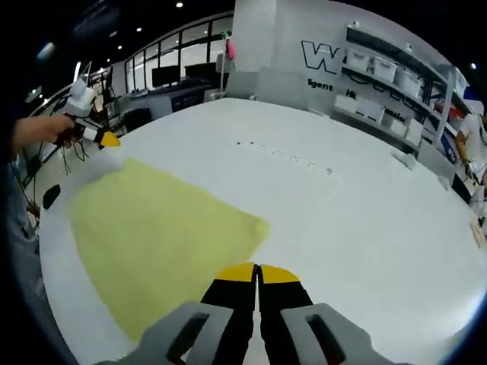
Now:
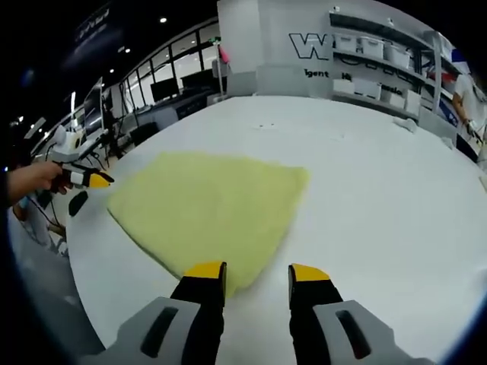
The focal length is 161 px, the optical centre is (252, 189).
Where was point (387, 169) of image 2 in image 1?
[372, 226]
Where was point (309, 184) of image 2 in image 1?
[266, 243]
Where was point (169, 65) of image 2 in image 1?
[176, 51]
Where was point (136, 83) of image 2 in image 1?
[141, 64]
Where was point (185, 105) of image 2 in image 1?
[181, 96]
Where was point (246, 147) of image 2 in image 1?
[212, 172]
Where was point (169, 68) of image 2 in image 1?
[175, 55]
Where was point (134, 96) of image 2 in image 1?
[136, 77]
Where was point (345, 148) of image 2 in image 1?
[329, 191]
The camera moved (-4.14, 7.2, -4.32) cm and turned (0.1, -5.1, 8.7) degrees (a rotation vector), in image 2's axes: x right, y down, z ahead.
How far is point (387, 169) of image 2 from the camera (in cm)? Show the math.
Same point in image 1: (372, 226)
Lens distortion: too large to triangulate
Depth ≈ 24.1 cm
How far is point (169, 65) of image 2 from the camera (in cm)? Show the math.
Same point in image 1: (176, 51)
Lens distortion: too large to triangulate
Depth ≈ 297.4 cm
